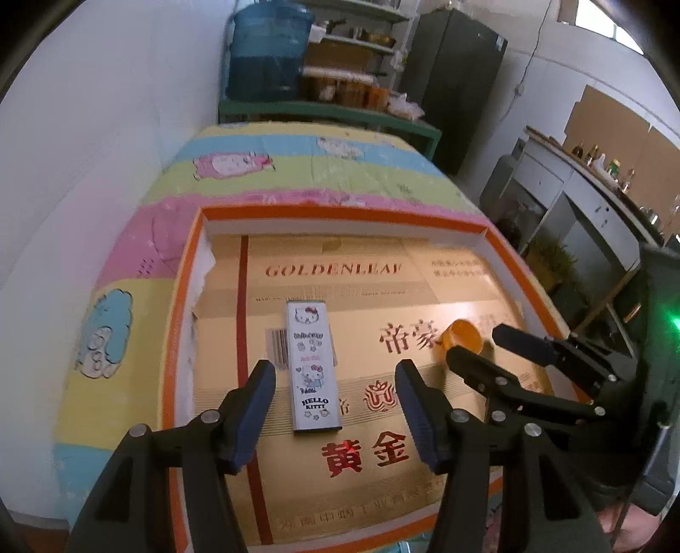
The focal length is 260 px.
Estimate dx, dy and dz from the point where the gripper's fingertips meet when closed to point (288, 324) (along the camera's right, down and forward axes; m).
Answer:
(-0.027, -0.019, 0.018)

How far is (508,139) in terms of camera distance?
144.9 cm

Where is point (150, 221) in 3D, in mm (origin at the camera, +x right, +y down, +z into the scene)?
(-191, -78, 209)

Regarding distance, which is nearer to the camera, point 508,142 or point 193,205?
point 193,205

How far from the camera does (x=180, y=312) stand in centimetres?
13.0

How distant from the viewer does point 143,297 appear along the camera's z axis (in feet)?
0.507

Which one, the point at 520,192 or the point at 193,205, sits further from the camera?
the point at 520,192

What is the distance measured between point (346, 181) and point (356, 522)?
0.351m

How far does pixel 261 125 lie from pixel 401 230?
445 millimetres

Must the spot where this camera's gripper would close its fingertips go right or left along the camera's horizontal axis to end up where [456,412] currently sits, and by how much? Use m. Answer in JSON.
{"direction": "right", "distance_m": 0.041}

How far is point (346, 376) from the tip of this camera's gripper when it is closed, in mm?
23

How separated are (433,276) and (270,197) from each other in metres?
0.188

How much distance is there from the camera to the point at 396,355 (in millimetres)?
164

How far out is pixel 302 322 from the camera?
15.1 centimetres

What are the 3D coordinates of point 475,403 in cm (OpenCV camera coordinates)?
(9.6, 7.3, 15.2)

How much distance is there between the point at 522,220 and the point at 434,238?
1371 mm

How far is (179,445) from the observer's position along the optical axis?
0.064m

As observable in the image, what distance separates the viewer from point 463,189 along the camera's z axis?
189.0 cm

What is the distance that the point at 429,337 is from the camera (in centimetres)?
17.8

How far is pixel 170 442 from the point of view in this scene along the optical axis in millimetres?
64

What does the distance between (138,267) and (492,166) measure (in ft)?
7.686

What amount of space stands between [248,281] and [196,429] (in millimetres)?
127

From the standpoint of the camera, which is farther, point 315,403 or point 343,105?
point 343,105

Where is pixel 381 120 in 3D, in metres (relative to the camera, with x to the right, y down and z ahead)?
(0.157, -0.619, 0.751)

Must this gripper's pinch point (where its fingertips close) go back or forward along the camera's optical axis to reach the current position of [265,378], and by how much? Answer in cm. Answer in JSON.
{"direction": "back", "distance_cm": 2.3}

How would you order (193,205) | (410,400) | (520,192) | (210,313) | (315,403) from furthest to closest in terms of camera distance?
(520,192)
(193,205)
(210,313)
(315,403)
(410,400)

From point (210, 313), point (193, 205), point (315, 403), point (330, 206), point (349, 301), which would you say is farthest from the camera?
point (193, 205)
